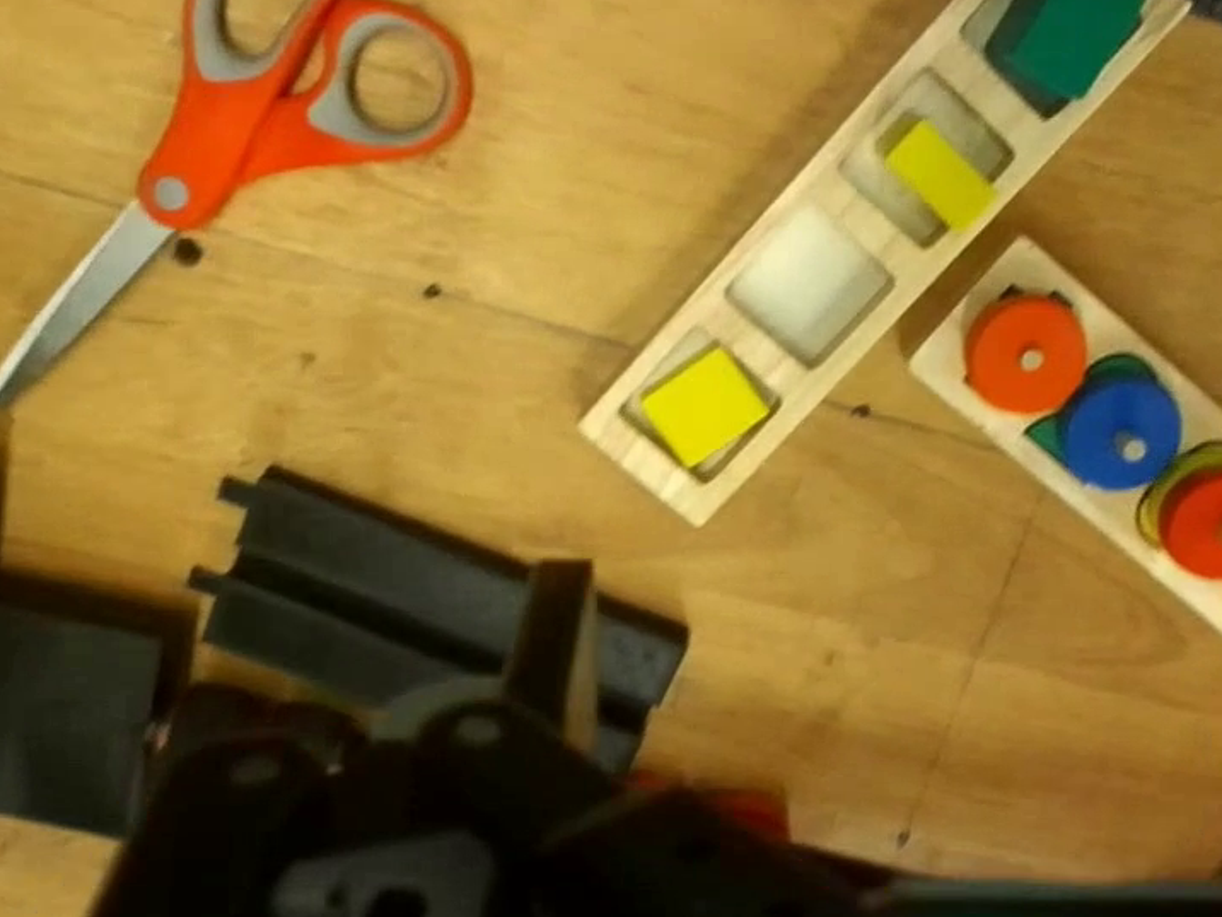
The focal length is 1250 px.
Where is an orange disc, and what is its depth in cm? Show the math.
Position in the image: (1028, 354)
Opposite edges: (961, 351), (1086, 358)
Span in pixels = √((1086 - 961)² + (358 - 351)²) = 125 px
Actual span ≈ 3.8 cm
Depth = focal length × actual span / span in pixels = 1250 × 3.8 / 125 = 38.0 cm
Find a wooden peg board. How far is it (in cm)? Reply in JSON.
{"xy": [1120, 513], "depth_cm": 41.1}
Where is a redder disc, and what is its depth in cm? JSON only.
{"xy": [1221, 521], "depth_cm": 39.6}
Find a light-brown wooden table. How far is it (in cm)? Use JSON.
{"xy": [830, 675], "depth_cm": 44.5}
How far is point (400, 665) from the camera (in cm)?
42.6
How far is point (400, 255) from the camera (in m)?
0.39
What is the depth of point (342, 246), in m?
0.39
